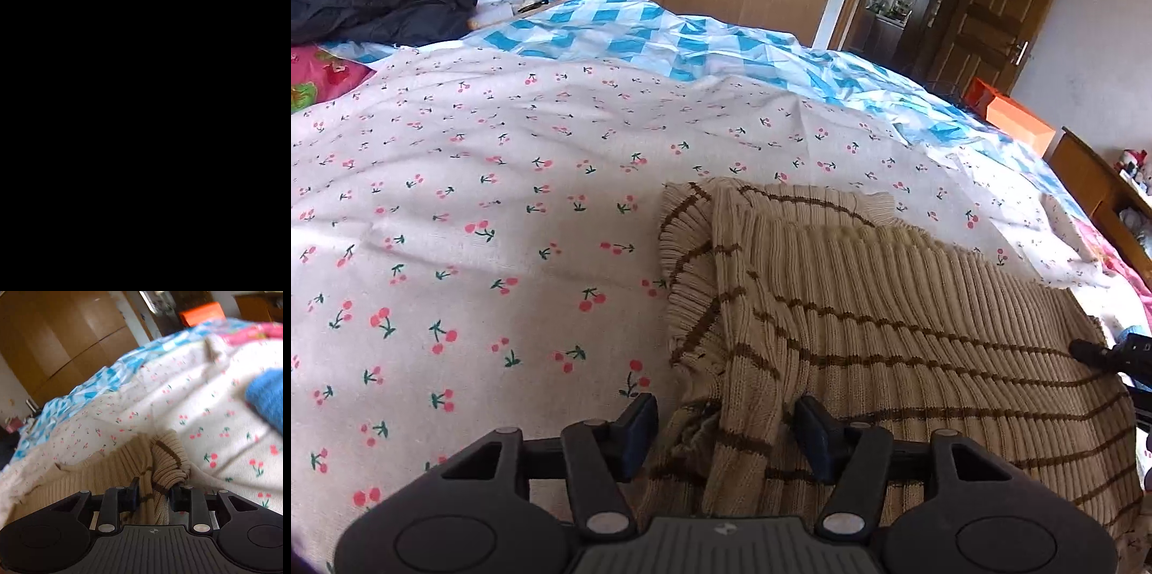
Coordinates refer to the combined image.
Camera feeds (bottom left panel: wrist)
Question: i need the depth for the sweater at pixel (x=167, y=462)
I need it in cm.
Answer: 13.4 cm

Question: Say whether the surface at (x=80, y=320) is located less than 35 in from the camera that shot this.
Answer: no

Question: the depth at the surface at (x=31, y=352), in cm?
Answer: 168.3 cm

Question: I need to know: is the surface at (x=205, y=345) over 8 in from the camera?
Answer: yes

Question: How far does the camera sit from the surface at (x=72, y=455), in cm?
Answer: 32.2 cm

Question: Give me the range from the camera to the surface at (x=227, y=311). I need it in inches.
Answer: 57.3 in

